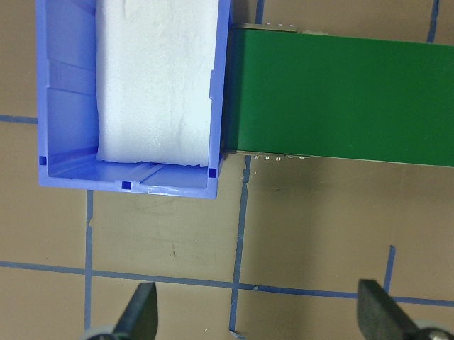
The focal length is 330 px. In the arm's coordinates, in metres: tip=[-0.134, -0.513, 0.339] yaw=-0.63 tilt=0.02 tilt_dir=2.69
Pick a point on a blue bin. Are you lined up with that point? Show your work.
Blue bin: at (68, 127)
Going straight down, the gripper lands at: (243, 182)
Gap right in the picture ≈ -0.213 m
Gap up in the picture ≈ 0.086 m
Picture right, in the arm's axes = (cos(yaw), sin(yaw)) = (cos(-0.63), sin(-0.63)) = (0.808, -0.589)
Picture up, in the arm's axes = (-sin(yaw), cos(yaw)) = (0.589, 0.808)
Move = gap right × picture right + gap up × picture up = -0.213 × (0.808, -0.589) + 0.086 × (0.589, 0.808) = (-0.121, 0.195) m
Target = tip + move = (-0.134, -0.513) + (-0.121, 0.195) = (-0.255, -0.318) m
Distance to move = √((-0.121)² + 0.195²) = 0.229 m
Lined up (within 0.02 m)? 0.229 ≥ 0.02, so no
